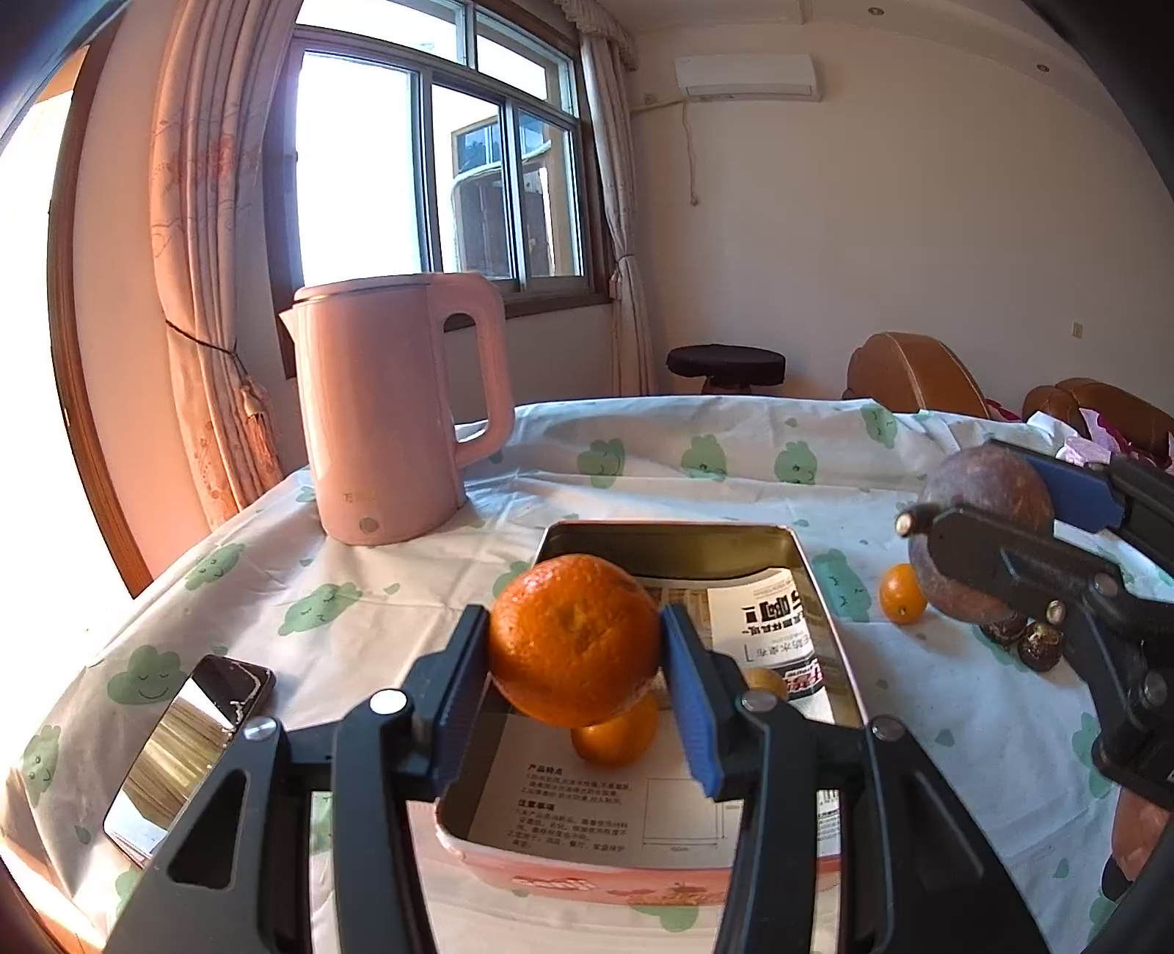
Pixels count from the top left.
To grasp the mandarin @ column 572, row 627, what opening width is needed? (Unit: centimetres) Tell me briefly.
To grasp the mandarin @ column 572, row 627, the gripper must open about 4.2 centimetres.
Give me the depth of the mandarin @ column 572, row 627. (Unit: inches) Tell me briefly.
The estimated depth of the mandarin @ column 572, row 627 from the camera is 3.9 inches.
